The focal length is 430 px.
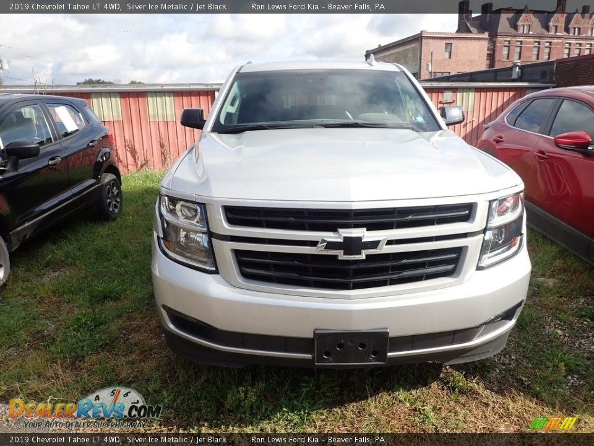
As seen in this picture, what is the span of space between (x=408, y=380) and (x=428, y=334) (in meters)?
0.73

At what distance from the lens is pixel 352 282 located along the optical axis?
1.90 metres

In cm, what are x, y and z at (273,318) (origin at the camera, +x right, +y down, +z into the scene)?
(-10, 42, 188)

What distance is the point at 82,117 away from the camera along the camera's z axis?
217 inches

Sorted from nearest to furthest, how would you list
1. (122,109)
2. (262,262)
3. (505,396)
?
(262,262), (505,396), (122,109)

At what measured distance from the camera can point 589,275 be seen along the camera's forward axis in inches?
150

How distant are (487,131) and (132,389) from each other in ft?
16.7

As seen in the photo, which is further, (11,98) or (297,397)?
(11,98)

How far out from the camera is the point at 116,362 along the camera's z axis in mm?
2707

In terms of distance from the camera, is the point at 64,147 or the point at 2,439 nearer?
the point at 2,439

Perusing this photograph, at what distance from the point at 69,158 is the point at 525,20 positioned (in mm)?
71658

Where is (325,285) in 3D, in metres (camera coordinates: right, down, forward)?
(0.13, 0.28, 1.93)

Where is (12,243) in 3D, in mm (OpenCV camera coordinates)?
(-2549, 186, 3848)

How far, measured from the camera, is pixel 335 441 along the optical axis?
7.00 feet

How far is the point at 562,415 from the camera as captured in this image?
7.40 ft

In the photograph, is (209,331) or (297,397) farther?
(297,397)

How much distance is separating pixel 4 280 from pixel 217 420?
2650mm

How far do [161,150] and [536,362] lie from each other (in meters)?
10.6

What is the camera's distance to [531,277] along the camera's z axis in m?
3.89

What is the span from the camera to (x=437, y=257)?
1.95 metres

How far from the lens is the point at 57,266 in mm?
4359

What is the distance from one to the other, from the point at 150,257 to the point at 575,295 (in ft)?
12.7

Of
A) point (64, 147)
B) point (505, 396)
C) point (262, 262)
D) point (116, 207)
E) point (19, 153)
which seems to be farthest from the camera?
point (116, 207)
